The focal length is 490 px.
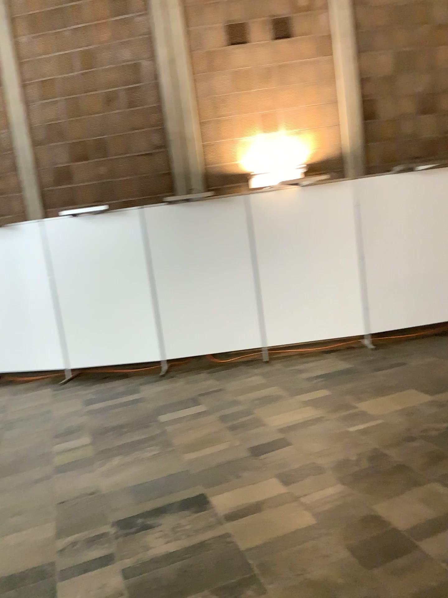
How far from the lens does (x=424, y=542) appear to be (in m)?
2.40

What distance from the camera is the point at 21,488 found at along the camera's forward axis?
11.5 ft

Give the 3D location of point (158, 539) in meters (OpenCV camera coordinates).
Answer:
(-0.35, 1.35, 2.70)

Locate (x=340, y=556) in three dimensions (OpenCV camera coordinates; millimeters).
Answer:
(570, 1275, 2387)

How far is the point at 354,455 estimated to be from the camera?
3303 mm

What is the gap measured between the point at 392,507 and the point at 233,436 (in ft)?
4.74

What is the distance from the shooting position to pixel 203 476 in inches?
130

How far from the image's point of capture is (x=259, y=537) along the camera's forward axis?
2611mm

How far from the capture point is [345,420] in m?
3.87

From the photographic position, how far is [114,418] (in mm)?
4617

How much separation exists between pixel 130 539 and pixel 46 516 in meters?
0.70

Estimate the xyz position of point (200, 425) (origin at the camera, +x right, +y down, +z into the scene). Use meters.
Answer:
(-0.19, 1.13, 4.20)

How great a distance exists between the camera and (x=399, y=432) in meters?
3.56

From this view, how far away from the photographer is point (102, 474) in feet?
11.6
